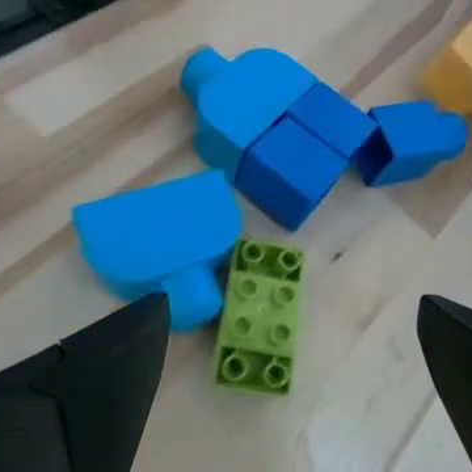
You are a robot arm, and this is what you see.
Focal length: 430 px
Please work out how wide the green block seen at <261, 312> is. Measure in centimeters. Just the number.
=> 3.1
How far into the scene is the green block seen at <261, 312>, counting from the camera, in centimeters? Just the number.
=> 17.5
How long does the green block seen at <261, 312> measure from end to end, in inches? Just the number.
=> 2.4
